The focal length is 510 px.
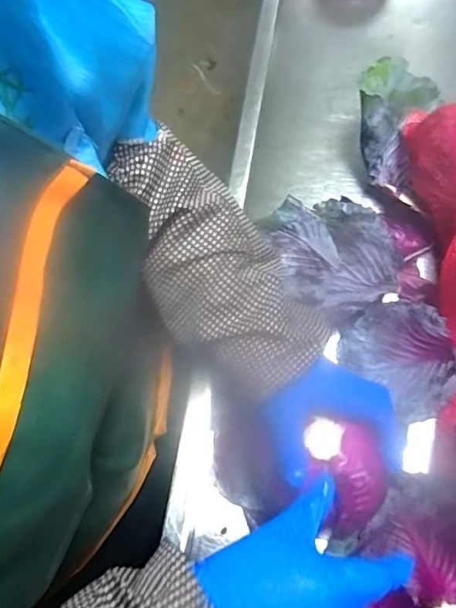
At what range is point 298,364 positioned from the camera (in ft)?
1.249

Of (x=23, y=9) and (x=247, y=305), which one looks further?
(x=247, y=305)

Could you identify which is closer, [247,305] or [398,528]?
[247,305]

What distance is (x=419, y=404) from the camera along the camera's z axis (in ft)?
1.575

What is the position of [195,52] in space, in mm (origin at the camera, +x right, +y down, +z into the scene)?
(-108, -879, 1736)

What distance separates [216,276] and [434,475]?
0.266m

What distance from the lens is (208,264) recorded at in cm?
37.1

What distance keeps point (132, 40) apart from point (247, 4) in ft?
5.934

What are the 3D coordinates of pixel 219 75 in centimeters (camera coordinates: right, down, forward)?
(-2.2, -78.4, 170.4)

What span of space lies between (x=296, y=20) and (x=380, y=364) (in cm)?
51.3

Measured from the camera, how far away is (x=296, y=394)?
416 millimetres

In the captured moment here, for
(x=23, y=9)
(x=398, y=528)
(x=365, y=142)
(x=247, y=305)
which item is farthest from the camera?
(x=365, y=142)

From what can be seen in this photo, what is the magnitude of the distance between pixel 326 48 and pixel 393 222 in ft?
0.970

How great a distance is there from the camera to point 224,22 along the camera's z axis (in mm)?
1848

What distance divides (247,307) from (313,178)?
29.1 centimetres

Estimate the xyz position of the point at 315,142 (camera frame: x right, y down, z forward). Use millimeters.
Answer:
(112, -206, 632)

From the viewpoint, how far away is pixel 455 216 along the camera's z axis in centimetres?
50.8

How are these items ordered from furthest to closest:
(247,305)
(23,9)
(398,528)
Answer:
(398,528)
(247,305)
(23,9)

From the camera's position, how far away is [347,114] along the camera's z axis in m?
0.635

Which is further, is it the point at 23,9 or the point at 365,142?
the point at 365,142

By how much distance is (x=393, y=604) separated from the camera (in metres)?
0.432

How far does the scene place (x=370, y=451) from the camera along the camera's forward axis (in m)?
0.399
